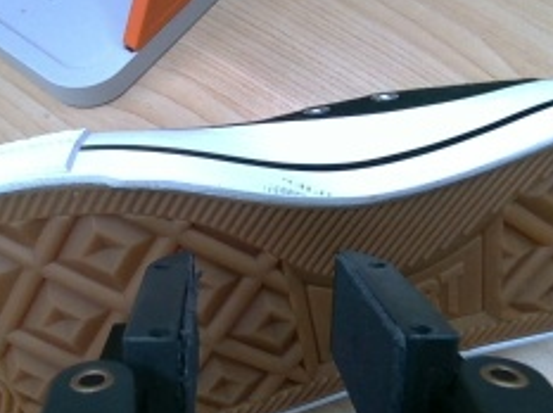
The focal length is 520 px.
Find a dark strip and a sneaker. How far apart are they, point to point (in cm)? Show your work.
Dark strip: pixel (290, 167), depth ≈ 12.3 cm
Sneaker: pixel (532, 191), depth ≈ 12.5 cm
Offset across the image ≈ 6.0 cm
Depth offset = 12.5 - 12.3 = 0.2 cm
Total distance = √(offset across the image² + depth offset²) = √(6.0² + 0.2²) = 6.0 cm
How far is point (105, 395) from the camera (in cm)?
6.6
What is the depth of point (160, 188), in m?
0.113
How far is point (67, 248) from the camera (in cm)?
12.0
